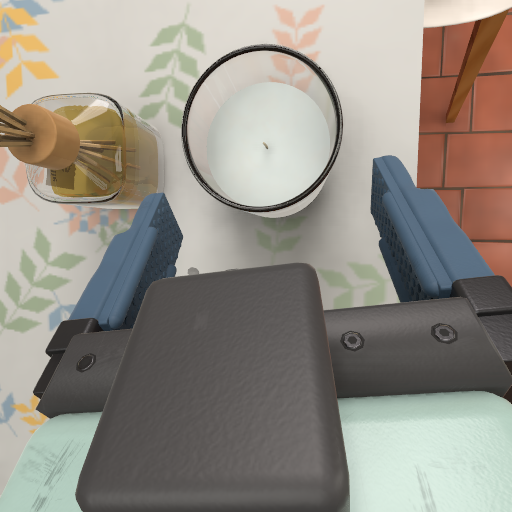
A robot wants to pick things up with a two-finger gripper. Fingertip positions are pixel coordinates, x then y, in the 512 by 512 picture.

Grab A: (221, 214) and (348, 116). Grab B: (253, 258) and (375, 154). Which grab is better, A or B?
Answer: A

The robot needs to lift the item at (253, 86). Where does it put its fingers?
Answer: [[211, 185], [334, 125]]

